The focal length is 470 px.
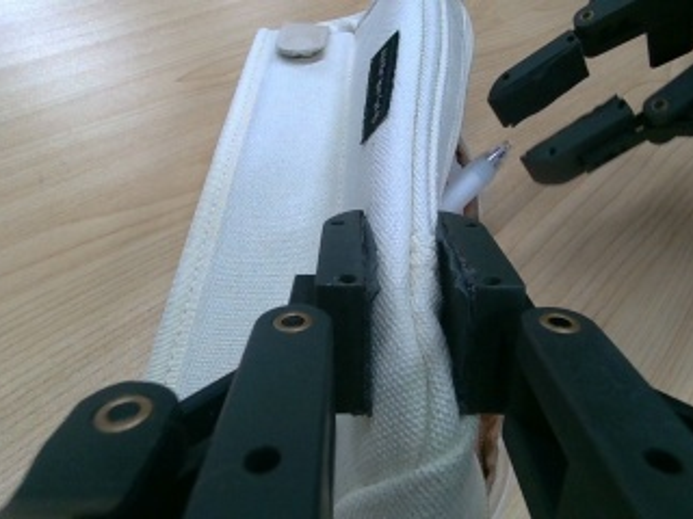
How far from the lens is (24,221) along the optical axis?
0.19 metres

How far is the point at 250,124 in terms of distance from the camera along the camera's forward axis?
219 mm

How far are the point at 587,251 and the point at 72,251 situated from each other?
0.23m

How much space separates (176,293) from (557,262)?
6.67 inches

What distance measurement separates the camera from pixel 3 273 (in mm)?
177

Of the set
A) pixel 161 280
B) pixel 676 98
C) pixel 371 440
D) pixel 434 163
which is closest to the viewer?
pixel 371 440

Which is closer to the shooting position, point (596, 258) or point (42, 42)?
point (596, 258)

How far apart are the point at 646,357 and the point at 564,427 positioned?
0.574 ft

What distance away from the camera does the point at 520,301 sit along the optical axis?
8.1cm

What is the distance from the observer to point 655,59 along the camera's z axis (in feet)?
0.66

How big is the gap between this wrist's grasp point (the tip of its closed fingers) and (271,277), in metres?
0.08

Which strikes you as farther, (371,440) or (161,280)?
(161,280)

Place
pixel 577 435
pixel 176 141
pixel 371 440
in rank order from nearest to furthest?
pixel 577 435
pixel 371 440
pixel 176 141

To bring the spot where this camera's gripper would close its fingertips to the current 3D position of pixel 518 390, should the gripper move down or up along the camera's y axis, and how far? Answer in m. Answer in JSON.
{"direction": "down", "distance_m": 0.020}

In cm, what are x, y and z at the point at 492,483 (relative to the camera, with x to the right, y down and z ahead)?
(5.0, 7.7, 15.9)

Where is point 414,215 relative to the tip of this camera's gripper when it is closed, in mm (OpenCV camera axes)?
(1, -13, 1)

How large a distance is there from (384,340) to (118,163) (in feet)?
0.56

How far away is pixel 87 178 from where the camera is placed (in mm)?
205

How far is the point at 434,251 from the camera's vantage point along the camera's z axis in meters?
0.10

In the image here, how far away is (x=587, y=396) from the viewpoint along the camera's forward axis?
0.06 meters

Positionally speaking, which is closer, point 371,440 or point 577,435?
point 577,435

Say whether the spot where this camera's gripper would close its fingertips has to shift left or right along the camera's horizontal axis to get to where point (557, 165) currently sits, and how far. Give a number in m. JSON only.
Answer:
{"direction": "right", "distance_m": 0.065}

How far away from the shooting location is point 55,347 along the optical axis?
0.17 m

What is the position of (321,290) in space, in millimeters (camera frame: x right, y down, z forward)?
(-4, 5, 83)

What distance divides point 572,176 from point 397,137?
0.294 feet

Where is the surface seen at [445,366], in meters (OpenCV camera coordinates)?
(0.019, 0.021, 0.090)

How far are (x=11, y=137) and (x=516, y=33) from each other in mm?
313
